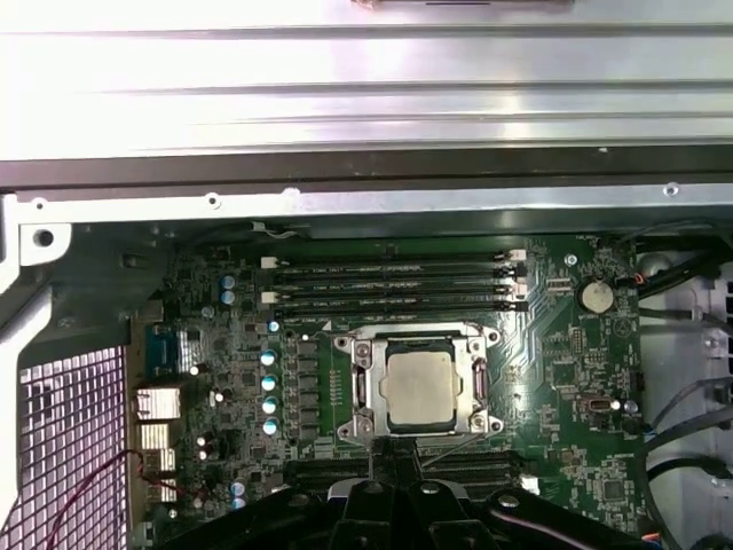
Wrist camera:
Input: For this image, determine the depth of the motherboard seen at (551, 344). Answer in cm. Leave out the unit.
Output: 28.6
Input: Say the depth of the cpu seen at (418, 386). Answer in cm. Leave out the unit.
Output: 27.4
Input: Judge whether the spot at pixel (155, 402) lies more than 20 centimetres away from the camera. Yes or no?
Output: yes
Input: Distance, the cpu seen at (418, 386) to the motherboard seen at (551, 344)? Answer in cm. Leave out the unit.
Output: 8.9
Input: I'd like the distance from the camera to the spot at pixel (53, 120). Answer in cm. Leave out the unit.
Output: 29.8
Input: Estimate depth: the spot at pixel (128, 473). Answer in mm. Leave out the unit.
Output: 239
